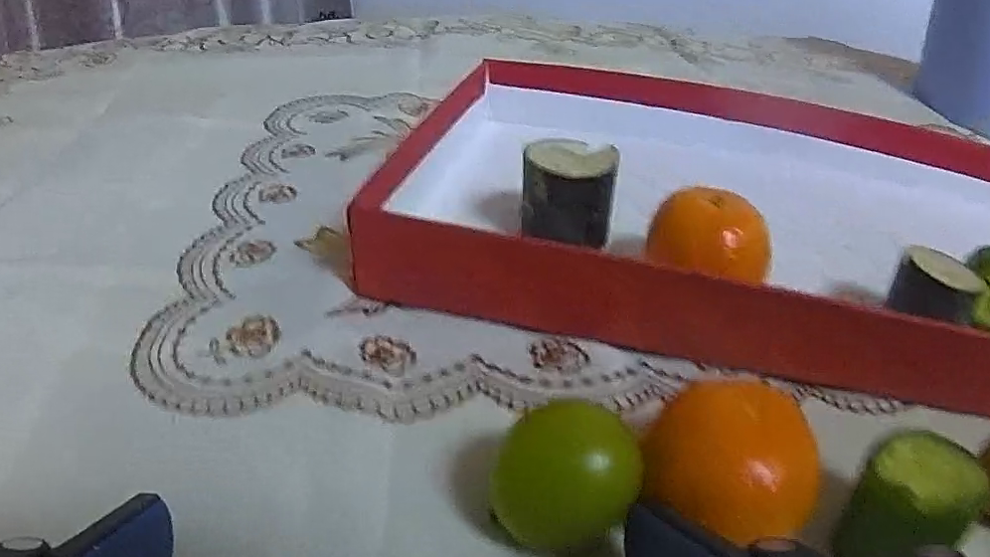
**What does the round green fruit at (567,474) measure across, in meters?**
0.034 meters

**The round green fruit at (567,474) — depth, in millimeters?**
147 millimeters

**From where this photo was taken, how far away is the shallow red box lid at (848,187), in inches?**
12.5 inches

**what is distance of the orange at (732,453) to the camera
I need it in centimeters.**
14.7 centimeters

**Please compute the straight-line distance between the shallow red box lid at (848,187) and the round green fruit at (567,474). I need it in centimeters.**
27.2 centimeters

